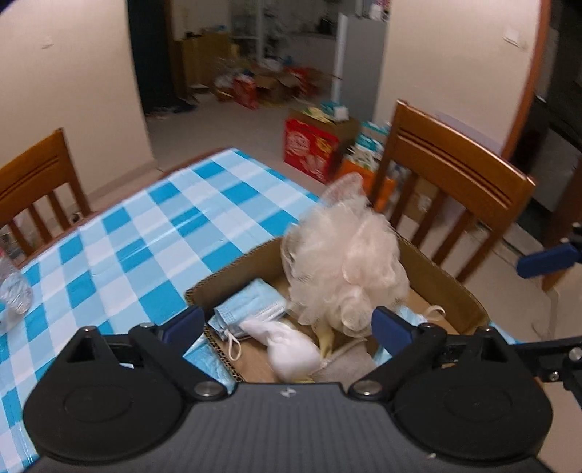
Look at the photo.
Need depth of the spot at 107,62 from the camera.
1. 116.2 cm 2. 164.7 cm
1.

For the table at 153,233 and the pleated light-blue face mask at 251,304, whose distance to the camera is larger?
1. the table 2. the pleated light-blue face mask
1.

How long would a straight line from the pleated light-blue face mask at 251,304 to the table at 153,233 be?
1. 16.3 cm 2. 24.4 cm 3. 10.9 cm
2.

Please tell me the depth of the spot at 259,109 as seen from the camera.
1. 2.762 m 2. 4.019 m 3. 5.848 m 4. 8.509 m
1.

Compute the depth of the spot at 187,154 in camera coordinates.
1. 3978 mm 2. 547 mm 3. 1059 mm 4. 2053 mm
4.

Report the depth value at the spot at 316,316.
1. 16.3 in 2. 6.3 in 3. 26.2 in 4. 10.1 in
4.

